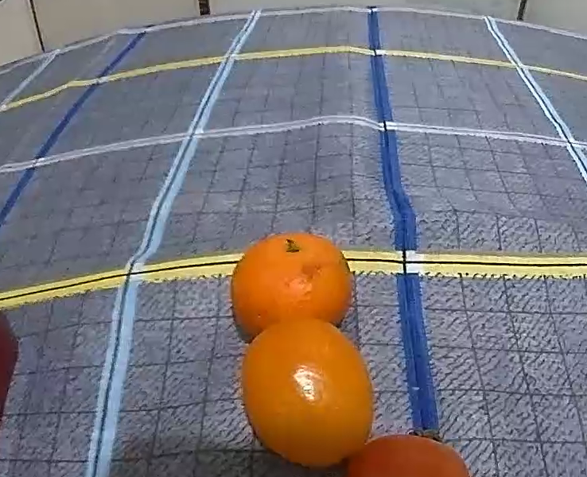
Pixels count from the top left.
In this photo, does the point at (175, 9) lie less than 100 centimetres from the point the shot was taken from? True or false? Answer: True
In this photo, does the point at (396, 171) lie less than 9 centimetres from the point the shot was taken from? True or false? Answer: False
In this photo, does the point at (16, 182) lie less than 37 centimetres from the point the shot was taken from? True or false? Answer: True
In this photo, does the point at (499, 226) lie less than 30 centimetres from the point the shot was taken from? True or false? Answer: True
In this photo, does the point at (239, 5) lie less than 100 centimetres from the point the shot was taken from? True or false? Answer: True
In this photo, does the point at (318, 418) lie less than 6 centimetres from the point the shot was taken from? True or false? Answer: False
